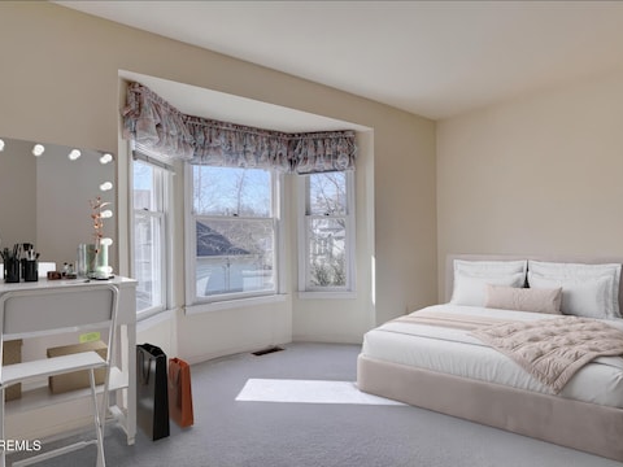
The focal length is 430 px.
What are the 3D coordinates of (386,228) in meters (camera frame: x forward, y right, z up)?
(4.47, 0.79, 0.05)

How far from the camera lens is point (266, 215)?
4.63 m

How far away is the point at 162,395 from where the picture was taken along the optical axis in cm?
255

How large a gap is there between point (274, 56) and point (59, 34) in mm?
1393

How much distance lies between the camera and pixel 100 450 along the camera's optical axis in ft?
6.95

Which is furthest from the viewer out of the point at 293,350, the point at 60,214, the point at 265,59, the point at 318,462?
the point at 293,350

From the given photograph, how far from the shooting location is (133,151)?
10.8 ft

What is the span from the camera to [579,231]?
390 centimetres

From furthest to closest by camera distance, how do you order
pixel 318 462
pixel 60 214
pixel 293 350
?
pixel 293 350 > pixel 60 214 > pixel 318 462

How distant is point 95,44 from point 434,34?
2.21m

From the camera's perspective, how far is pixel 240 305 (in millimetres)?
4318

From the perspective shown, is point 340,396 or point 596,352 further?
point 340,396

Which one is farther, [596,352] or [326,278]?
[326,278]

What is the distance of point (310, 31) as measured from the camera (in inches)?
116

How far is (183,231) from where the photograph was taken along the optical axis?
13.3 ft

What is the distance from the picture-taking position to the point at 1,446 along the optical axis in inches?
76.4

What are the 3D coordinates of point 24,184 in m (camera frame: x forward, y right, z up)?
(2.61, -1.63, 0.28)

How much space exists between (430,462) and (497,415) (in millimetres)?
574

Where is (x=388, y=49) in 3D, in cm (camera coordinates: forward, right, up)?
(318, 58, 137)

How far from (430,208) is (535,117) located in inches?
56.7

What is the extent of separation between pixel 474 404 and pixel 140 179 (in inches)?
117

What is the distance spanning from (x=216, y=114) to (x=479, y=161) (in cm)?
279

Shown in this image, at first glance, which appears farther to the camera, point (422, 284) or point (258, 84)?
point (422, 284)
